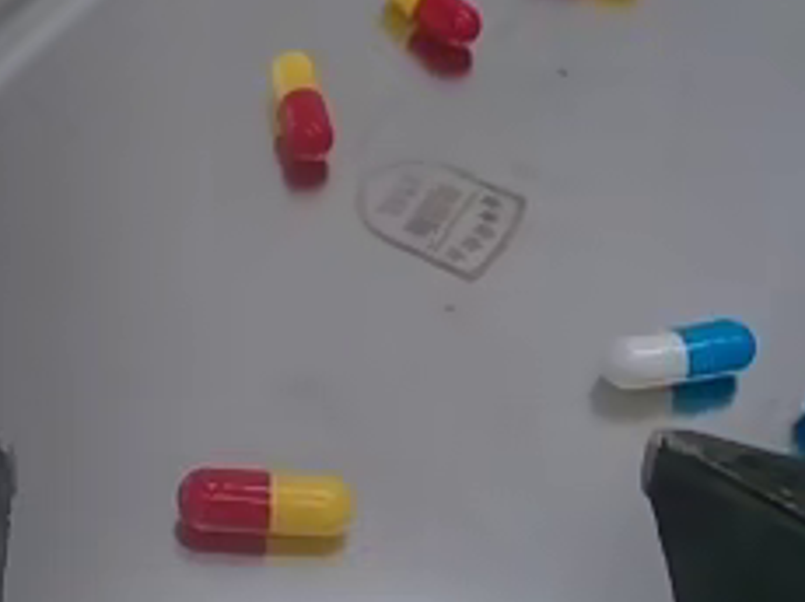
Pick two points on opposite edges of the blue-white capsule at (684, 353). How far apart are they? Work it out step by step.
Real span: about 1.9 cm
Edge pixels: (606, 366), (754, 342)
Span in pixels = sqrt((754 - 606)^2 + (366 - 342)^2) = 150 px
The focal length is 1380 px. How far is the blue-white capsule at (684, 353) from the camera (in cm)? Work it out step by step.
Distance = focal length * real span / span in pixels = 1380 * 1.9 / 150 = 17.5 cm
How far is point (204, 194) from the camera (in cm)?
20.1
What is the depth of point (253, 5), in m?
0.232
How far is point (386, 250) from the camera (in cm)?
19.5
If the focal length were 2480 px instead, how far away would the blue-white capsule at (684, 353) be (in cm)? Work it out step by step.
Distance = focal length * real span / span in pixels = 2480 * 1.9 / 150 = 31.4 cm
